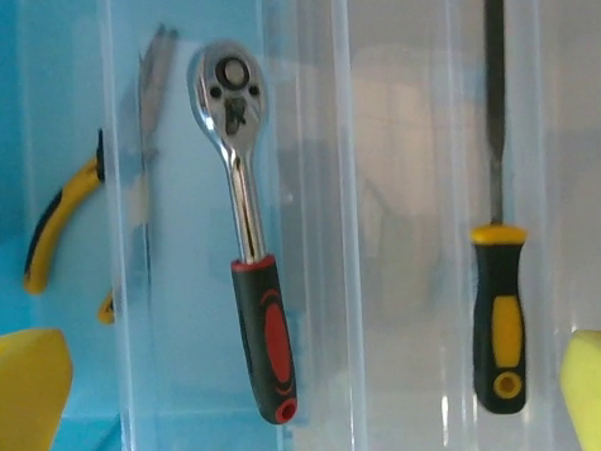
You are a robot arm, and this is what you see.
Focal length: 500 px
To push the yellow-handled file out of the shot without it ever being centred, should the camera turn right or left?
Answer:
left
Would it be wrong to say the yellow-handled file is in the left half of the picture?
Answer:
yes
